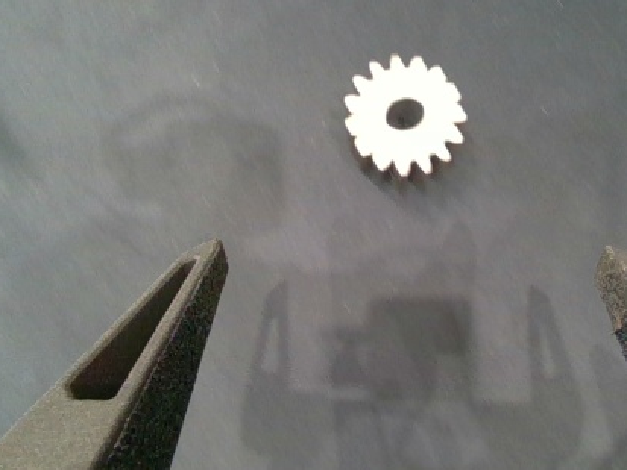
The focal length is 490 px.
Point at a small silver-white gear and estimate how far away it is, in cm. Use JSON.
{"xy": [406, 115], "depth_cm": 18.5}
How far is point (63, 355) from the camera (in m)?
0.193
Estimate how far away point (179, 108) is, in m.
0.203
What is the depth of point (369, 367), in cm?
19.4
